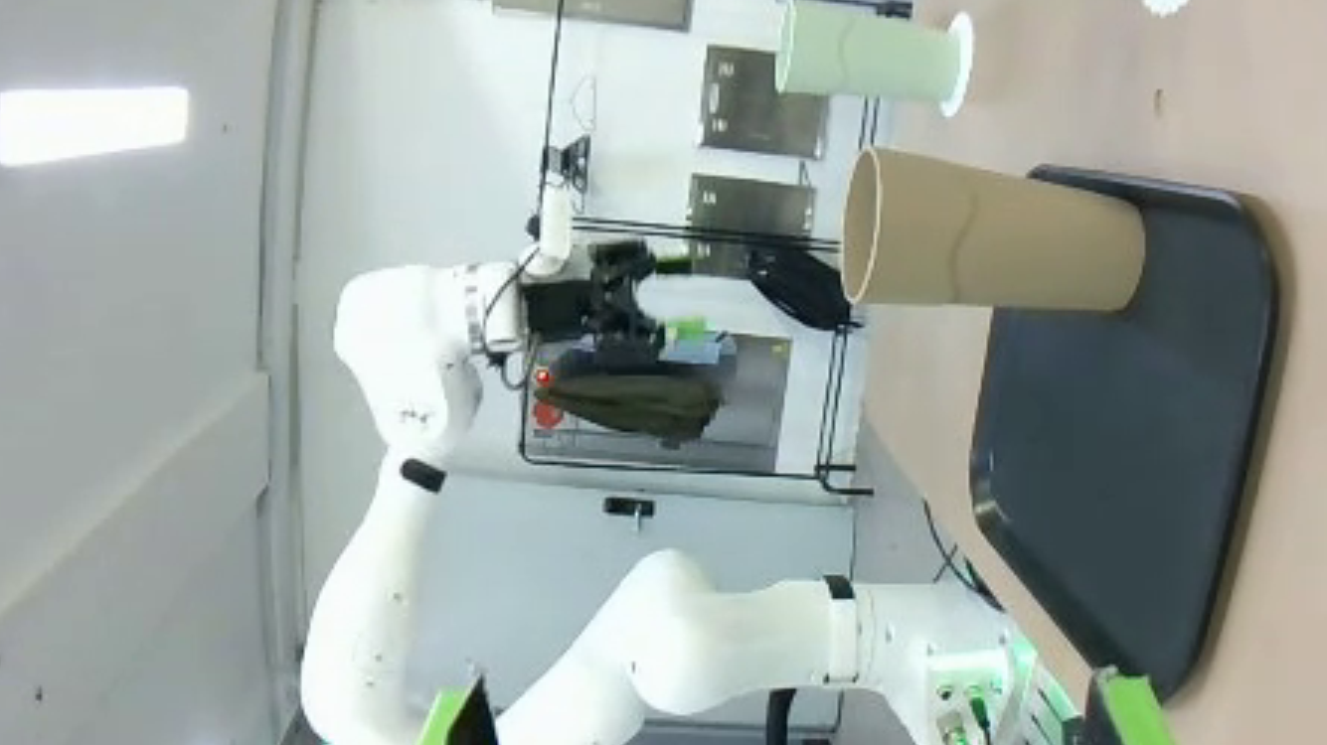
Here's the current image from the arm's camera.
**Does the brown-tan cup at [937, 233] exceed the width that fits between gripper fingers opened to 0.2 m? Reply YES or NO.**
NO

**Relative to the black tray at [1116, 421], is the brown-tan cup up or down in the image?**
Up

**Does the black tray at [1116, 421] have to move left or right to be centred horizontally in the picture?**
Left

